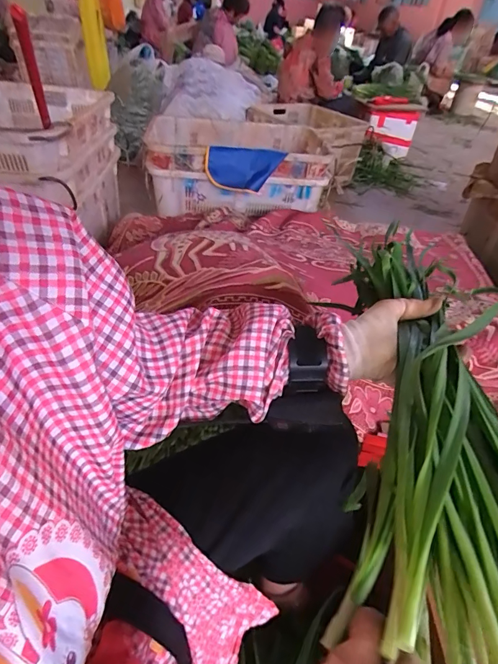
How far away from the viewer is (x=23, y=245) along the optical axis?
202 mm

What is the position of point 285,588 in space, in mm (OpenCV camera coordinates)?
(56, 393, 591)

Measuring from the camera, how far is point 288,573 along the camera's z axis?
589 mm

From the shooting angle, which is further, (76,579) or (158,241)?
(158,241)

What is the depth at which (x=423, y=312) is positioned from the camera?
419 millimetres

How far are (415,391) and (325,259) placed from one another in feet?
2.185

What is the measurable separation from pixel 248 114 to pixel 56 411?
2.387 metres

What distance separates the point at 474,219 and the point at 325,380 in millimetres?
1569

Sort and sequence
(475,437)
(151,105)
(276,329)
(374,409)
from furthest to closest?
(151,105) → (374,409) → (276,329) → (475,437)

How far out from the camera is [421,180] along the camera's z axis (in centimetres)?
253.7

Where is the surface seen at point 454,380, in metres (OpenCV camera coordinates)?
(0.183, 0.043, 0.345)

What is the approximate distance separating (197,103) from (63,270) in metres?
2.312

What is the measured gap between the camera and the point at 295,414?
0.352 m

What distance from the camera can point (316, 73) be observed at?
89.29 inches

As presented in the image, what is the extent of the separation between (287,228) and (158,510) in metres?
1.050

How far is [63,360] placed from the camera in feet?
0.730

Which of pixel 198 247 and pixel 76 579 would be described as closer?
pixel 76 579

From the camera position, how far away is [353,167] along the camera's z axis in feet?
8.147

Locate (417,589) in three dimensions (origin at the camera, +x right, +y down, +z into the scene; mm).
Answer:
(89, 137, 205)

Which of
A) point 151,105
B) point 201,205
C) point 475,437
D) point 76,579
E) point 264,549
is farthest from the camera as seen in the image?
point 151,105

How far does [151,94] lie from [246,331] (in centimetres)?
222.1

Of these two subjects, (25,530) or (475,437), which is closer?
(25,530)

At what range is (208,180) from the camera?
133.5 cm
